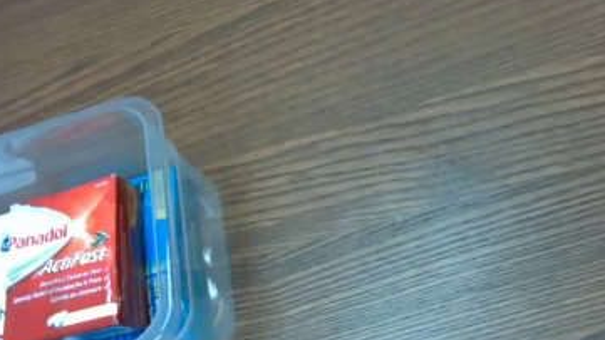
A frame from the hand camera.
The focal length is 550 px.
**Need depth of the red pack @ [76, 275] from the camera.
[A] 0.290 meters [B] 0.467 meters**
[A]

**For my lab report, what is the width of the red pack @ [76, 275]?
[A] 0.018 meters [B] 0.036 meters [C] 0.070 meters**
[C]

